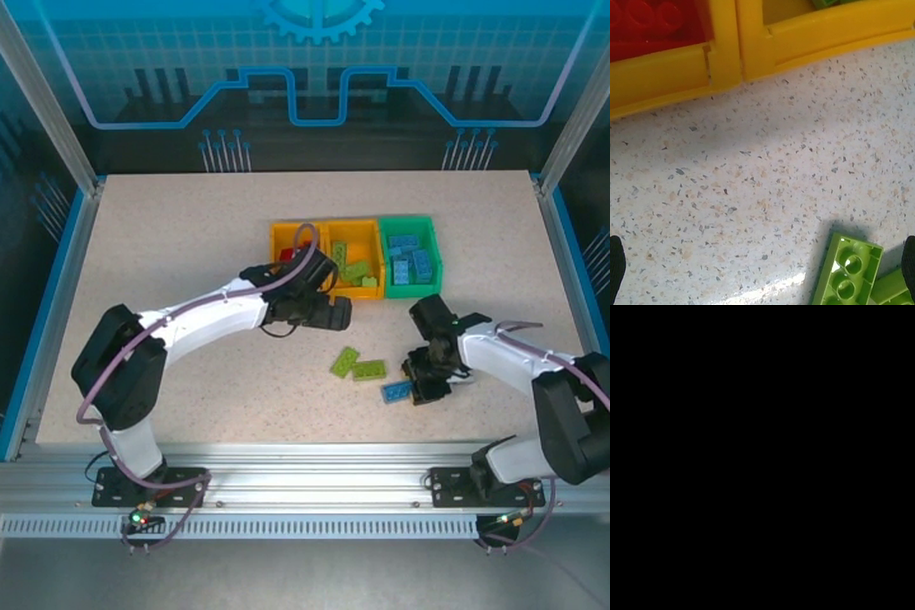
- tool-frame move to the lime brick at 846,286: 53 millimetres to the right, then 90 millimetres down, then 58 millimetres forward
